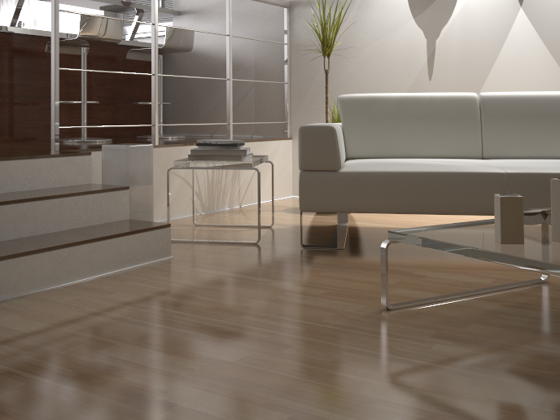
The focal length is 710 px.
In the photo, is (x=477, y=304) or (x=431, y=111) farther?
(x=431, y=111)

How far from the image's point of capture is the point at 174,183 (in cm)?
431

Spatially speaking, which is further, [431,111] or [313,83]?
[313,83]

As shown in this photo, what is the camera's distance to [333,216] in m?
4.46

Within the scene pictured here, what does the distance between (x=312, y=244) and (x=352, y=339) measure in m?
1.46

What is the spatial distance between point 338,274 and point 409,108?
1274 millimetres

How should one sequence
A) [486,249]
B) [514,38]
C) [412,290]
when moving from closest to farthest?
[486,249] < [412,290] < [514,38]

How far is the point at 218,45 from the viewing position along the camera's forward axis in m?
5.71

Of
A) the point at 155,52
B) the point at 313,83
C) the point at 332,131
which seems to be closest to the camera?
the point at 332,131

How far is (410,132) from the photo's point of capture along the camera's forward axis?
12.3 ft

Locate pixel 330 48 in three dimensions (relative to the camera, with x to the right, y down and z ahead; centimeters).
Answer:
(33, -105, 460)

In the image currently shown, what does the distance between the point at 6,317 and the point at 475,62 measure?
136 inches

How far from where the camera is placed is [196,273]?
2.89 metres

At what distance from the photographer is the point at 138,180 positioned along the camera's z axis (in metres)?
3.58

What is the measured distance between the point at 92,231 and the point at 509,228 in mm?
1637

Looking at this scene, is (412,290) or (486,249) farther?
(412,290)

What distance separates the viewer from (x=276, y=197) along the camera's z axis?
530 cm

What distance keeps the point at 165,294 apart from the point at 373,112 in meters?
1.73

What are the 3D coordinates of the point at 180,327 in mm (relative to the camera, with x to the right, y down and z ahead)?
(-296, 343, 2166)

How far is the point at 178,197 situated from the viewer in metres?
4.35

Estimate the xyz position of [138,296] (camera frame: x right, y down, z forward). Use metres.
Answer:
(-0.49, 0.30, 2.51)

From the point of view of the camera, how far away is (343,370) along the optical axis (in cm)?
184

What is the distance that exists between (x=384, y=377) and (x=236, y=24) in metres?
4.27
